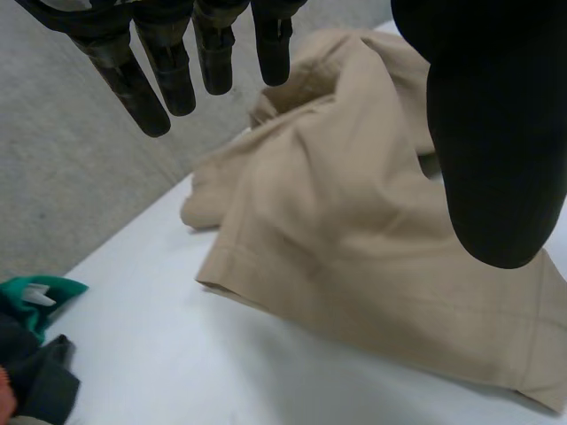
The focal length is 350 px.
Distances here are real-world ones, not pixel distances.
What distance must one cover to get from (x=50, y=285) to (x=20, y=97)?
301 millimetres

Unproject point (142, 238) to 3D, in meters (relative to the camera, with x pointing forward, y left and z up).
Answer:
(0.574, 0.235, -0.038)

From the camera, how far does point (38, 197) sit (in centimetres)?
57.3

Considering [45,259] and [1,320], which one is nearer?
[1,320]

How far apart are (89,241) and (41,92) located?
0.846 feet

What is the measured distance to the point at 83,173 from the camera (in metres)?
0.60

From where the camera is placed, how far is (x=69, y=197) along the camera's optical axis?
0.60 m

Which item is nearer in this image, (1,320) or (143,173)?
(1,320)

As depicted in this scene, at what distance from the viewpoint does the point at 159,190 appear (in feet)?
2.24

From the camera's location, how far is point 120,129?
62.3 cm

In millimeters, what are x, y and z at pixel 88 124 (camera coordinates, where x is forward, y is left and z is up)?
(592, 336, 156)

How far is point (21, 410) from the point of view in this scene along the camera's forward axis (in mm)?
285

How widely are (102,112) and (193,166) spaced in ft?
0.62

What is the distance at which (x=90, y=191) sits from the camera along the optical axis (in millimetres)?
616

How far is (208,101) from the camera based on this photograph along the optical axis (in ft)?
2.29

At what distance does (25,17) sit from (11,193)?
0.27 meters

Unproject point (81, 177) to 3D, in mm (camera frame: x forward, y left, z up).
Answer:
(604, 354, 66)

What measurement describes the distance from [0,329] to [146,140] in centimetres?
39.4

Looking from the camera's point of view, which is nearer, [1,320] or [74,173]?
[1,320]

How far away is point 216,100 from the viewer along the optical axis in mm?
705

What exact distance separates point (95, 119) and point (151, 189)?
0.16 meters
